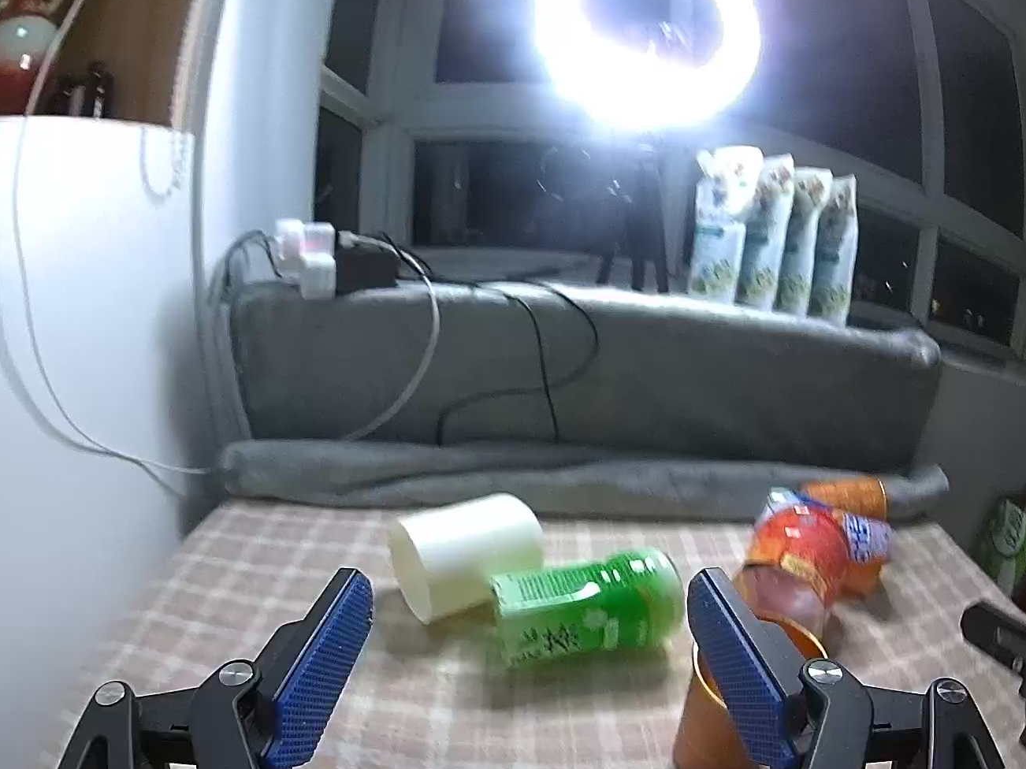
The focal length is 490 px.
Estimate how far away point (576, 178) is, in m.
1.043
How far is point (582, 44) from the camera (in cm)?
38.6
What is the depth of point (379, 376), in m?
0.441
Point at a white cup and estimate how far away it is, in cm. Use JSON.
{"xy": [445, 551], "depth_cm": 28.9}
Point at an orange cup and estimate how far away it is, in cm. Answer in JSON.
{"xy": [708, 754], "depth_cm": 18.6}
